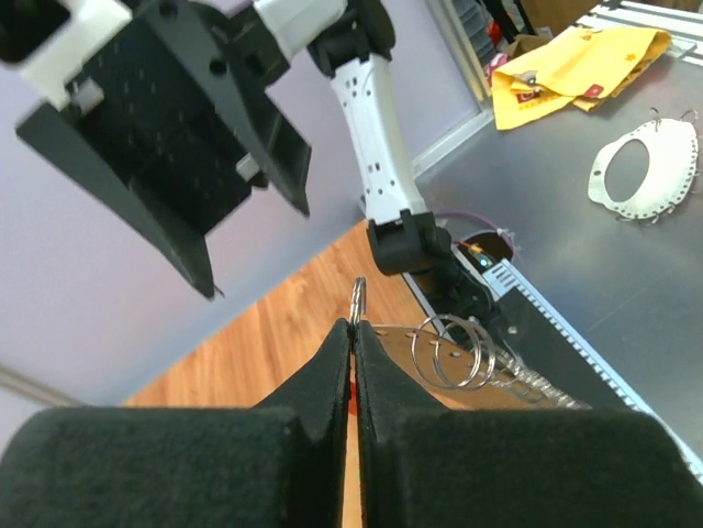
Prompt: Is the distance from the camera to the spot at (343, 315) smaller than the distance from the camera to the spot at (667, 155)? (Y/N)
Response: N

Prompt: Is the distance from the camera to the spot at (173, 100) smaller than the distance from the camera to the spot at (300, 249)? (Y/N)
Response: Y

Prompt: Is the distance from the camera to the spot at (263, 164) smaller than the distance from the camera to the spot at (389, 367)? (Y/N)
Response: N

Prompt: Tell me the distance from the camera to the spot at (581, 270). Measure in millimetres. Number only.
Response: 565

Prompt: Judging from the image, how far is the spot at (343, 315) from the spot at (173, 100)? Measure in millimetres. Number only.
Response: 544

